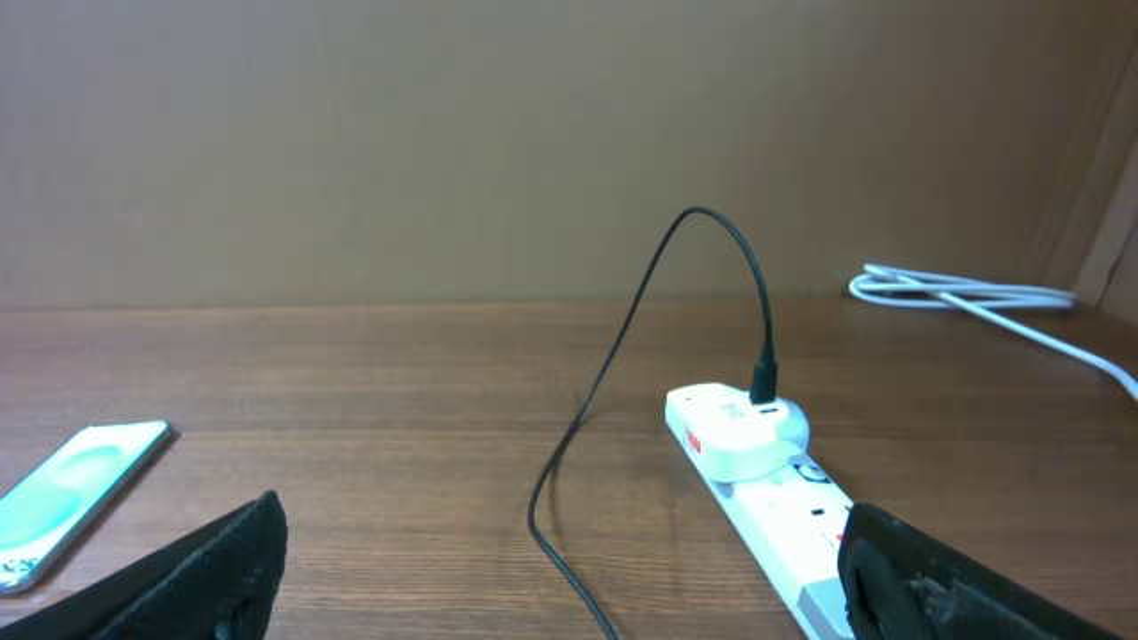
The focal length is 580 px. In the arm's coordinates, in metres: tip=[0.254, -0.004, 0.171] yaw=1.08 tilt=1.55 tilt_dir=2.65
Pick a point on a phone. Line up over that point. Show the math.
Phone: at (57, 500)
Where the gripper would land: below the image
Offset right in the image ~ -0.324 m
Offset up in the image ~ 0.201 m
Image right, in the arm's axes = (cos(yaw), sin(yaw)) = (cos(1.08), sin(1.08)) = (0.471, 0.882)
Image up, in the arm's axes = (-sin(yaw), cos(yaw)) = (-0.882, 0.471)
Move = offset right * image right + offset up * image up = -0.324 * (0.471, 0.882) + 0.201 * (-0.882, 0.471) = (-0.330, -0.191) m
Goal = tip + move = (0.254, -0.004) + (-0.330, -0.191) = (-0.076, -0.195) m
Distance to move = sqrt((-0.330)**2 + (-0.191)**2) = 0.381 m
Already lined up (within 0.02 m)? 0.381 >= 0.02, so no
